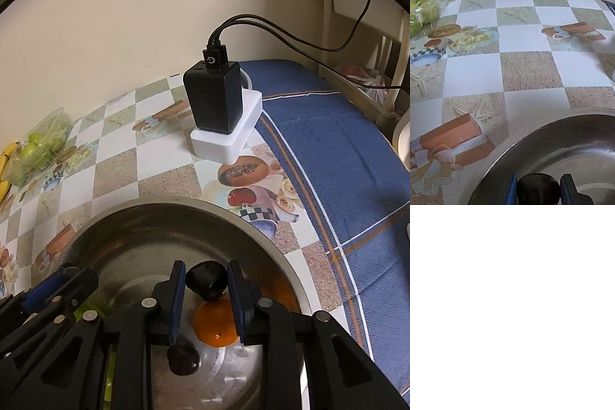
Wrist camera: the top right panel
**Camera-to-dark plum located at <538, 198> range? No need to be exact.**
0.10 m

**which one closer to camera, pixel <566, 93> or the steel bowl located at <594, 125>?**
the steel bowl located at <594, 125>

**Going by depth from the camera, is pixel <613, 179> the nearer one relative to pixel <495, 34>? (Y/N)**
Y

**Which sits in front relative to the camera, pixel <417, 147> or pixel <454, 94>?**
pixel <417, 147>

**What is the distance between the camera and pixel <580, 143>? No need to be exact.**
0.16 m

